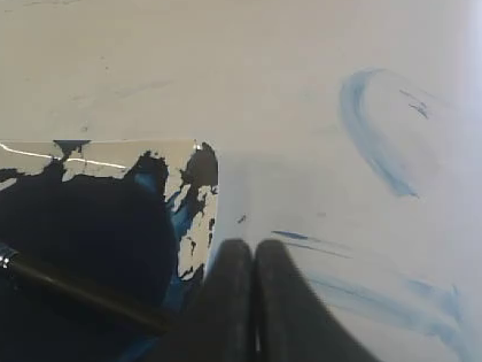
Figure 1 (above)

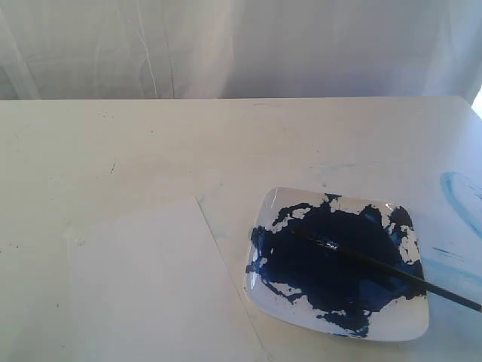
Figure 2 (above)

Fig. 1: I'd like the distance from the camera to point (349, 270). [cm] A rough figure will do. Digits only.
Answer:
32
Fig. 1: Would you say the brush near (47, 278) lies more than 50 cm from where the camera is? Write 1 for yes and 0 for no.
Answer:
0
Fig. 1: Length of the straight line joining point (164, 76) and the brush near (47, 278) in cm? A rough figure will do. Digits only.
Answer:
24
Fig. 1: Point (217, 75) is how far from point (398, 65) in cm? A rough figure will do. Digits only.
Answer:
16
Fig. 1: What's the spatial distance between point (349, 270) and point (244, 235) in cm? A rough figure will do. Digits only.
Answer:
7
